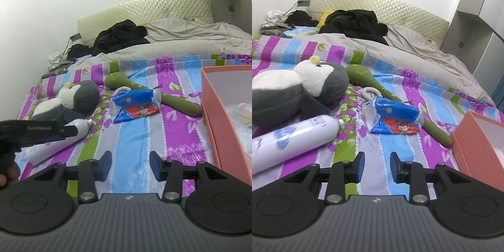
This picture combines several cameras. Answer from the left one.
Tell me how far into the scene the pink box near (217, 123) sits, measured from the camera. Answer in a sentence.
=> Along the camera's viewing axis, the pink box near (217, 123) is 207 millimeters out.
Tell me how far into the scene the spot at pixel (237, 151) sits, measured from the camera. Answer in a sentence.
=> Along the camera's viewing axis, the spot at pixel (237, 151) is 122 millimeters out.
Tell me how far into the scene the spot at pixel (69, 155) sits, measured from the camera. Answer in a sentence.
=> Along the camera's viewing axis, the spot at pixel (69, 155) is 375 millimeters out.
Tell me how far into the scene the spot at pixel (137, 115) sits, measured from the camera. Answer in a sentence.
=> Along the camera's viewing axis, the spot at pixel (137, 115) is 402 millimeters out.
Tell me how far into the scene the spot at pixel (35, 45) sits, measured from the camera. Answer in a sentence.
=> Along the camera's viewing axis, the spot at pixel (35, 45) is 1316 millimeters out.
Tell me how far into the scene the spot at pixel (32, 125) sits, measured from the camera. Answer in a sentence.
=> Along the camera's viewing axis, the spot at pixel (32, 125) is 141 millimeters out.
